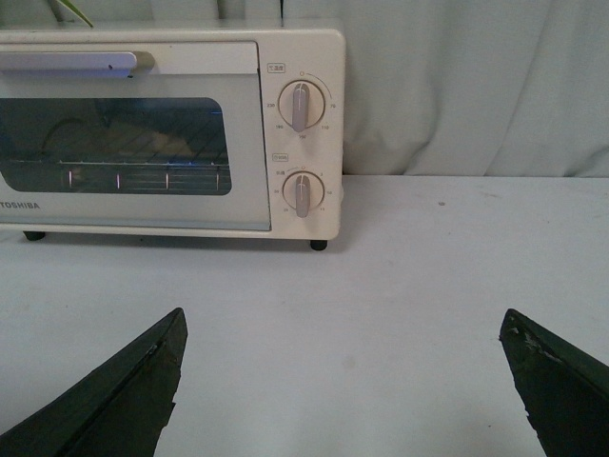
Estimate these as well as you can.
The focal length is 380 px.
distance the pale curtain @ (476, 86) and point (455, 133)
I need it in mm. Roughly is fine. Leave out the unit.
64
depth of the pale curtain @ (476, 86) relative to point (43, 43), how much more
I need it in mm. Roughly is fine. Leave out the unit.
184
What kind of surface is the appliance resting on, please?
A plain, pale, flat tabletop
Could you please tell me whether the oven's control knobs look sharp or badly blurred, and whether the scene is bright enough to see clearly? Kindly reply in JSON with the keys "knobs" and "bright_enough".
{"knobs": "sharp", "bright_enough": true}
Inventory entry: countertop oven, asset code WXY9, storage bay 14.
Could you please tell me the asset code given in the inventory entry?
The asset code in the entry is WXY9.
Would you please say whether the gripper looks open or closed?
The gripper looks open, with its two dark fingers spread well apart.
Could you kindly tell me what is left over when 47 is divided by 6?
The remainder is 5, since 6 times 7 is 42.
